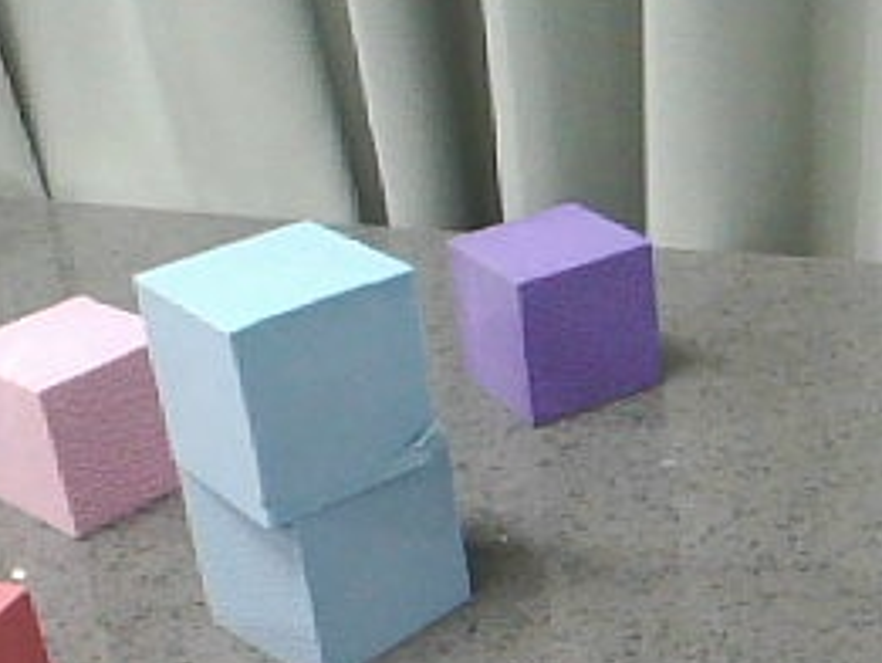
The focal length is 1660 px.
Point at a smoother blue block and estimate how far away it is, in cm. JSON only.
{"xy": [285, 336], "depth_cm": 44.9}
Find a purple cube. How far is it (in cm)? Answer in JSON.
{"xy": [555, 285], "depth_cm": 61.4}
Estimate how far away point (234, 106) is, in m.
0.85
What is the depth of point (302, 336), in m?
0.45
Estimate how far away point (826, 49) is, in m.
0.74
